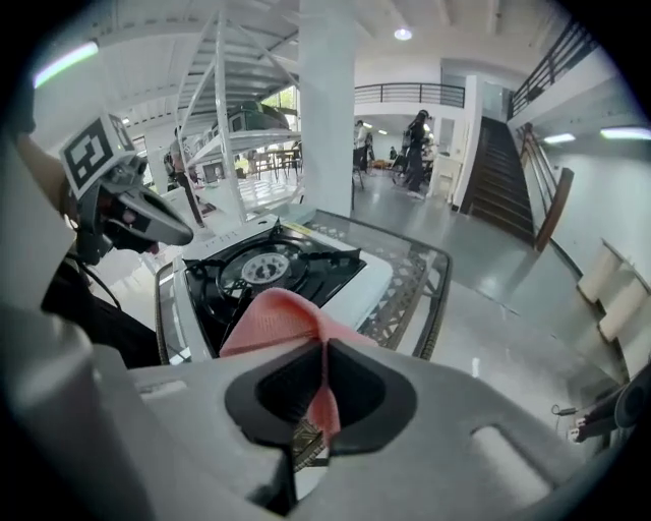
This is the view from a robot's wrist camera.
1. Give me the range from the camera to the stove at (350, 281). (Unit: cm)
18.9 cm
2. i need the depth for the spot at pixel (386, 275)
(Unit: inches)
8.2 in
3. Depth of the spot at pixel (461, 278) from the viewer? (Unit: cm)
96.5 cm
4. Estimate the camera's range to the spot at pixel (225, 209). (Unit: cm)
90.9 cm
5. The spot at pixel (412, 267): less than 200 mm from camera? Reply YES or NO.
NO
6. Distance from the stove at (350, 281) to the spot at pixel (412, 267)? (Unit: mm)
237 mm
